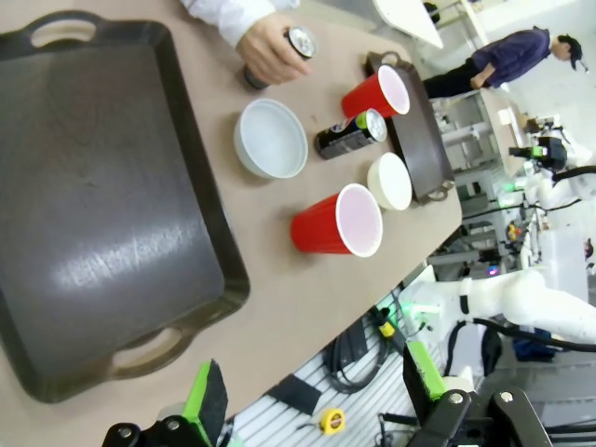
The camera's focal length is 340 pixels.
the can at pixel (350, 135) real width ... 4.7 cm
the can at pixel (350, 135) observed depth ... 49.9 cm
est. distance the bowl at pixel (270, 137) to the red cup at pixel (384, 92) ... 23.3 cm
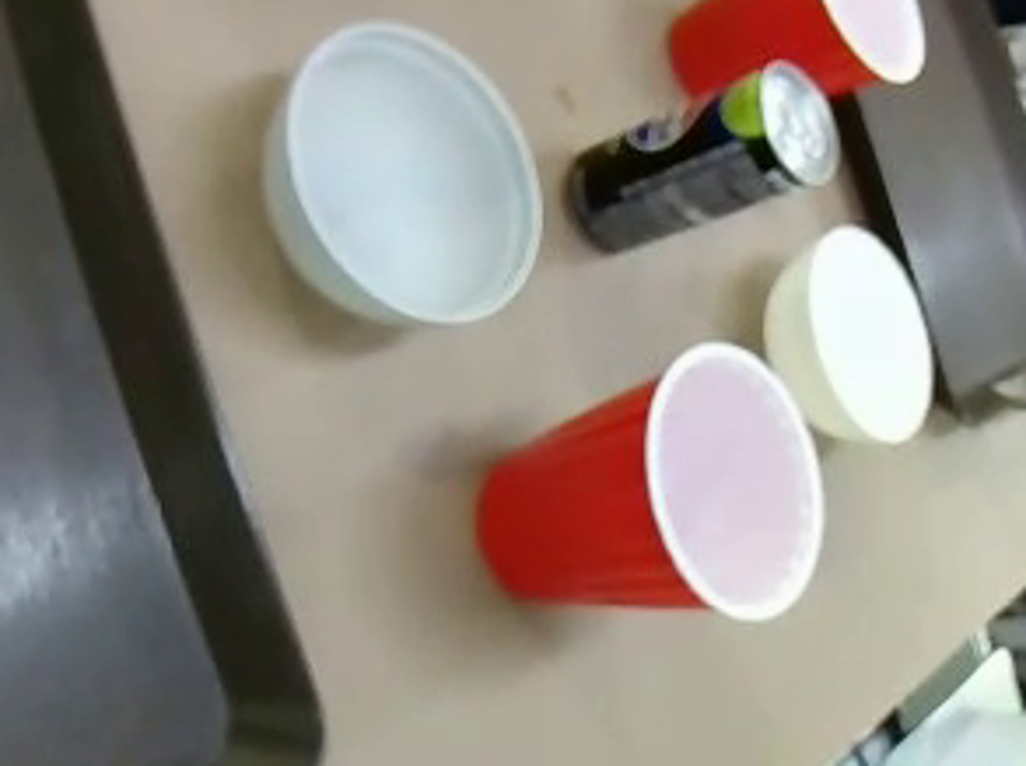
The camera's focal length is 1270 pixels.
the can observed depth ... 50.5 cm
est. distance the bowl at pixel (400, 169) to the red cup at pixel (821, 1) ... 22.9 cm
